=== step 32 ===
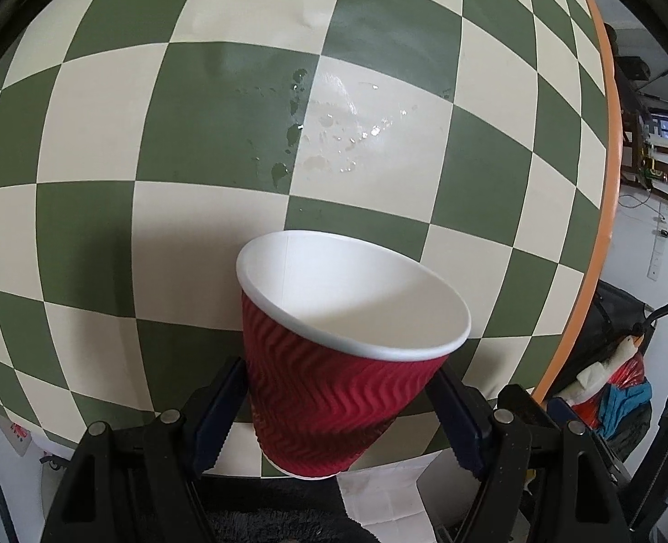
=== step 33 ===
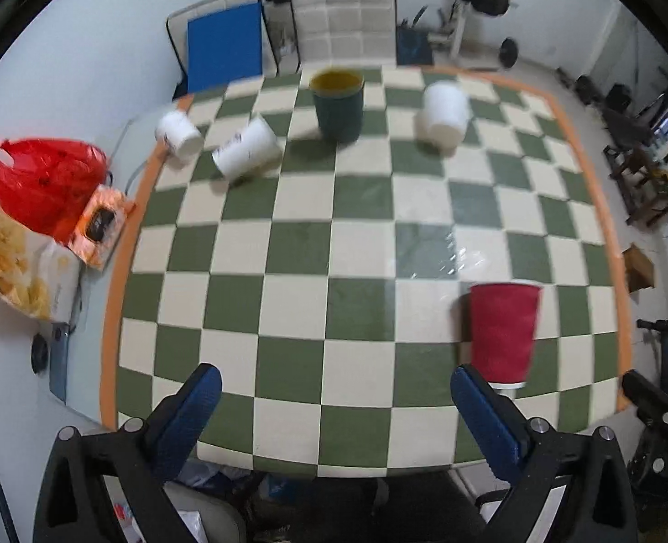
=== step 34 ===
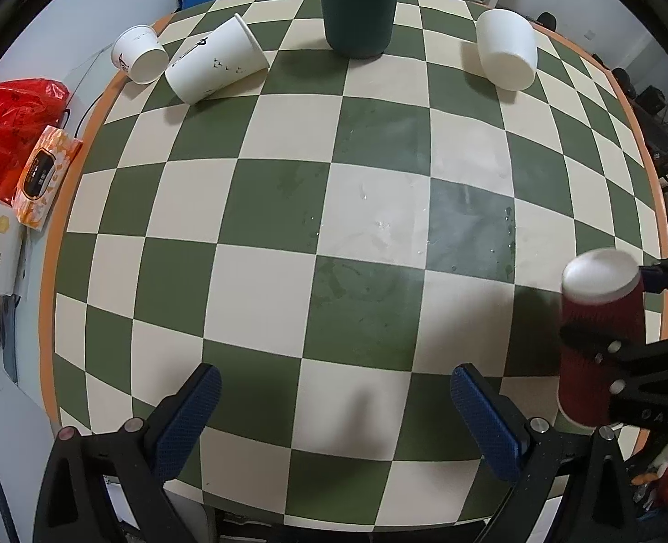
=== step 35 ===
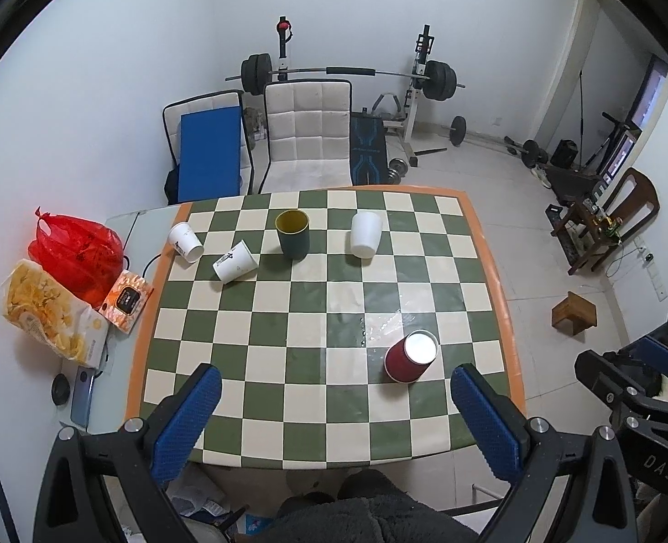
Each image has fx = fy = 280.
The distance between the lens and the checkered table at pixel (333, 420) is 48.2cm.
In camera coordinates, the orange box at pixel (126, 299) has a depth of 54.1cm.
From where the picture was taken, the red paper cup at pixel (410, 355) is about 44.5cm away.
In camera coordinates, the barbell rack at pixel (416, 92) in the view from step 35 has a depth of 181.9cm.
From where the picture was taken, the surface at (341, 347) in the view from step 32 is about 6.6cm away.
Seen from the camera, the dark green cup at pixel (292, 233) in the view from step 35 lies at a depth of 58.0cm.
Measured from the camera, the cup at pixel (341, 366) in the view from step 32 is 6.8cm away.
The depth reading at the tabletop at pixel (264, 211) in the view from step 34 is 21.6cm.
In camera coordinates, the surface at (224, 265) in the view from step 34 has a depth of 21.1cm.
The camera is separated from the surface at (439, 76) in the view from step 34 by 22.9cm.
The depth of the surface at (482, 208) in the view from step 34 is 20.8cm.
